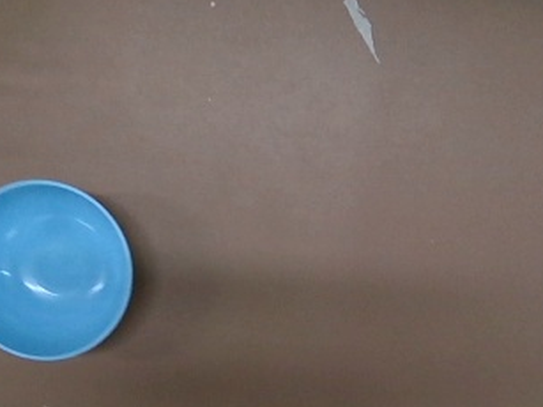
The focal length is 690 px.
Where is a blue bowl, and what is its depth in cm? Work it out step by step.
Location: (39, 257)
Edges: (42, 181), (42, 360)
Size in the image = 360 - 181 = 179 px
True size ≈ 13.6 cm
Distance = focal length × true size / size in the image = 690 × 13.6 / 179 = 52.4 cm
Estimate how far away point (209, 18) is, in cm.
52.6
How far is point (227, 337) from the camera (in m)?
0.56
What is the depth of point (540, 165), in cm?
53.3
